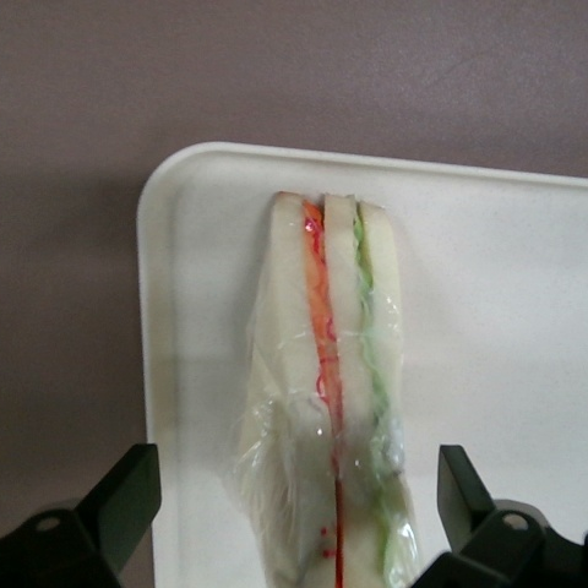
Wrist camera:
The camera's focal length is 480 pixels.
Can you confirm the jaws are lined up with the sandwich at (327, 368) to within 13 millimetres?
no

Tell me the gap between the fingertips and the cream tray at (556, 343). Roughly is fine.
140 millimetres

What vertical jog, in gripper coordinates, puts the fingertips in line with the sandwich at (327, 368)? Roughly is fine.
up by 28 millimetres

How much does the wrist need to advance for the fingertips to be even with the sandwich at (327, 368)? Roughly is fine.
7 millimetres

